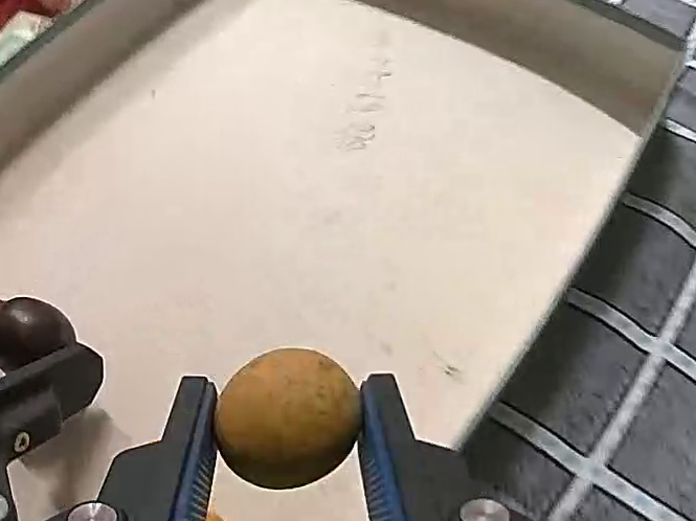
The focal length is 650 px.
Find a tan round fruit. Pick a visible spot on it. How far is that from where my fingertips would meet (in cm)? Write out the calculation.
Where the fingertips would meet: at (288, 414), depth ≈ 12.9 cm
Tan round fruit: at (287, 432), depth ≈ 10.6 cm
Ahead = object depth - fingertip depth = 10.6 - 12.9 = -2.3 cm
Right of the fingertips ≈ 0.0 cm
Down from the fingertips ≈ -0.3 cm
Distance = √(ahead² + right² + down²) = √((-2.3)² + 0.0² + (-0.3)²) = 2.3 cm
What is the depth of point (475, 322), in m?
0.177
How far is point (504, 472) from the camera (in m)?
0.155
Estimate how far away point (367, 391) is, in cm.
11.1
